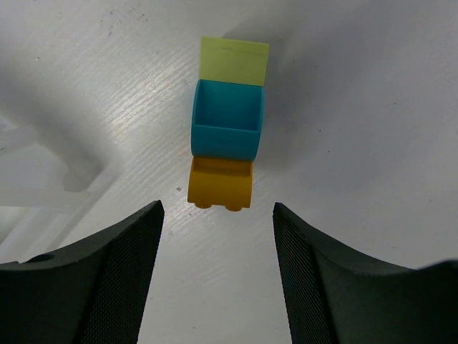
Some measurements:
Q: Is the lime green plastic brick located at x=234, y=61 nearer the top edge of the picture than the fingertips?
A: yes
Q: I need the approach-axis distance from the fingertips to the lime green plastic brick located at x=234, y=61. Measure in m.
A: 0.041
